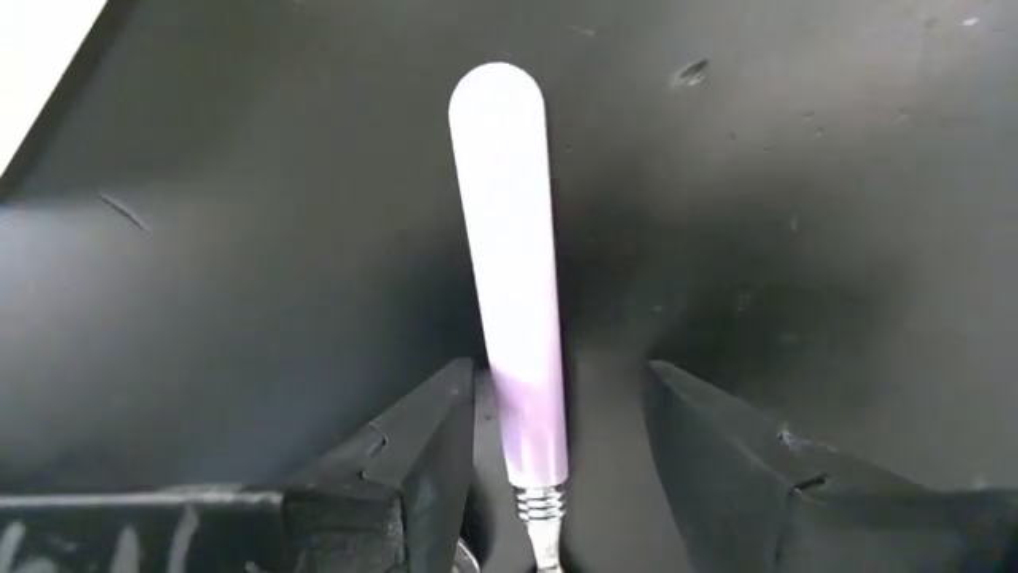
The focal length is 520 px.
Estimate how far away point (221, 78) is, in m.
0.104
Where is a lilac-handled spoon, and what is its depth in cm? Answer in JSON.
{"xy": [517, 287], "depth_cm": 9.6}
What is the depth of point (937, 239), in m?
0.090
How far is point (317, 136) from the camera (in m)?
0.103
